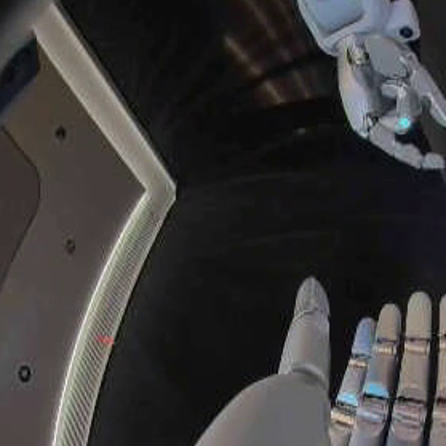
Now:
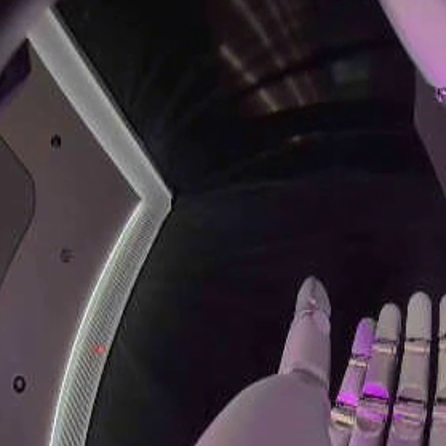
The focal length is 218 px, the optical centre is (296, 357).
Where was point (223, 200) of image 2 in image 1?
[227, 192]
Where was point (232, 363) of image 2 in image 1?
[237, 353]
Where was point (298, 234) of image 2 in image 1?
[302, 226]
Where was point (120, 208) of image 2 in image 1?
[124, 199]
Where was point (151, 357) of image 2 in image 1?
[155, 347]
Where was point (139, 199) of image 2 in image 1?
[144, 189]
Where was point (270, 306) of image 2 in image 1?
[275, 297]
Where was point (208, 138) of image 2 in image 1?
[213, 130]
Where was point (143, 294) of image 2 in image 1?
[147, 286]
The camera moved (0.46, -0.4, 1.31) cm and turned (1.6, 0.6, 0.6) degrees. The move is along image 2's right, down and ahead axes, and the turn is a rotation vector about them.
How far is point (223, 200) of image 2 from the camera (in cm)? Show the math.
Same point in image 1: (227, 192)
Lens distortion: too large to triangulate
Depth ≈ 112.4 cm
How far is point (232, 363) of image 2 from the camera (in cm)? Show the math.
Same point in image 1: (237, 353)
Lens distortion: small
Without the rotation = (237, 353) rotated by (-1.6, -0.6, -0.6) degrees = (235, 360)
Shift in x = 235 − 232 = 3 px, too small to triangulate
Depth ≈ 76.1 cm
